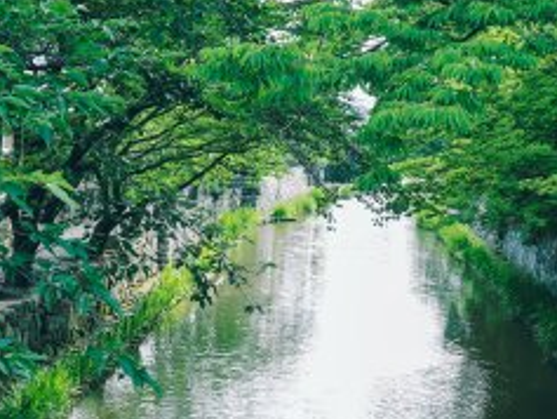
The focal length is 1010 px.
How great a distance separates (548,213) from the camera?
21.8 meters

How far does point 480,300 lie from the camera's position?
30.2m

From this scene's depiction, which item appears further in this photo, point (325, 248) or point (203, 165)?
point (325, 248)

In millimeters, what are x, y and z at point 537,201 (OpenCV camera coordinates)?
(4966, -160, 19368)

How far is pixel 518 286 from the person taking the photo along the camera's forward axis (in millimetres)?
28857

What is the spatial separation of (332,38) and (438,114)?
2416 mm

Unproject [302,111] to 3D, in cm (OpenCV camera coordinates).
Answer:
(34, -141, 1460)

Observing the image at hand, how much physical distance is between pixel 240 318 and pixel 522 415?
9138 millimetres

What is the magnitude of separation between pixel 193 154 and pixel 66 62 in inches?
396

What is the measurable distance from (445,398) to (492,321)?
8.24m

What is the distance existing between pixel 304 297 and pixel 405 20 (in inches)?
827

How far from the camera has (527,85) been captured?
13.4 meters

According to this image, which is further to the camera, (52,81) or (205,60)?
(205,60)

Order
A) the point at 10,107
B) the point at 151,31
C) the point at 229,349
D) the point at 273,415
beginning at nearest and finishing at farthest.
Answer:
the point at 10,107 → the point at 151,31 → the point at 273,415 → the point at 229,349

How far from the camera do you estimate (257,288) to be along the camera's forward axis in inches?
1199

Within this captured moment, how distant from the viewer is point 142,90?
39.3 feet

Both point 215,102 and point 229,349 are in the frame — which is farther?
point 229,349

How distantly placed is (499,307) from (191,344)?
10.3 metres

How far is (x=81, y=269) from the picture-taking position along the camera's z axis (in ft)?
19.8

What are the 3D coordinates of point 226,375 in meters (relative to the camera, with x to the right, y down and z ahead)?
(-1.02, 3.26, 19.88)

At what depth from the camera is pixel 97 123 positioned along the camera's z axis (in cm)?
1436

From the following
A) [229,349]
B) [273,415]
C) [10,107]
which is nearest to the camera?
[10,107]

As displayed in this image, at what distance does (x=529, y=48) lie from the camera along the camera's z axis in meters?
8.27
